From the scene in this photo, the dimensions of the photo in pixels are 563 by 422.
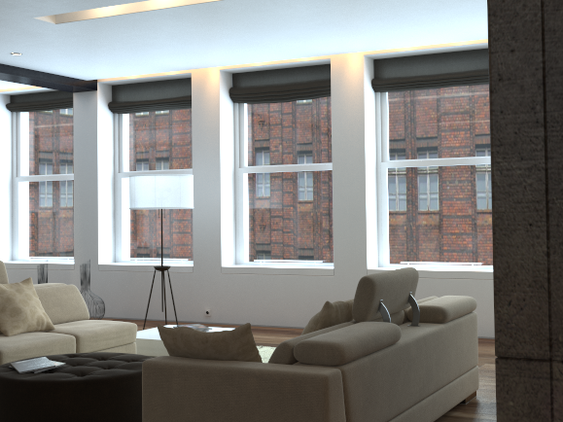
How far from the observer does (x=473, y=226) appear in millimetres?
9111

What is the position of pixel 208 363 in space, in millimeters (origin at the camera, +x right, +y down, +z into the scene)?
(-347, 724, 4142)

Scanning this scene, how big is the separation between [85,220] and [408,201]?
14.0ft

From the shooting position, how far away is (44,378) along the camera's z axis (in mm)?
5060

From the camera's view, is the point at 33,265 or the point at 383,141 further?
the point at 33,265

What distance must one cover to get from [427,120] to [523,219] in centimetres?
792

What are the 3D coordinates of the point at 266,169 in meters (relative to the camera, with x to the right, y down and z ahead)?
(-0.17, -0.49, 10.26)

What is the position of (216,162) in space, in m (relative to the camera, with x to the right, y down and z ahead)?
(-0.77, -0.57, 10.20)

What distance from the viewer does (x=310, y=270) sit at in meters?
9.64

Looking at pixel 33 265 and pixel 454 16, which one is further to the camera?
pixel 33 265

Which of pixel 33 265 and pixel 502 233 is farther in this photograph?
pixel 33 265

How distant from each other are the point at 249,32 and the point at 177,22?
0.76 meters

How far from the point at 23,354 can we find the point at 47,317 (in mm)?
735

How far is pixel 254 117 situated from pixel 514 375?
893 cm

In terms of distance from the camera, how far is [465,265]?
9143mm

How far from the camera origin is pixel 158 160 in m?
11.0

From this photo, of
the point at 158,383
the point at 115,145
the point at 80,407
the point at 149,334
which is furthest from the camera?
the point at 115,145

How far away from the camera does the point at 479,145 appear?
9.11 m

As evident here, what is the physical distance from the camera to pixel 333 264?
9.86 meters

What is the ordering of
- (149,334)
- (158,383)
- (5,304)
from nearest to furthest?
(158,383), (5,304), (149,334)

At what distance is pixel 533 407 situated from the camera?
62.8 inches

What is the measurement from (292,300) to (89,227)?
301 cm

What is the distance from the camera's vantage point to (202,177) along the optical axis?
10.3 meters
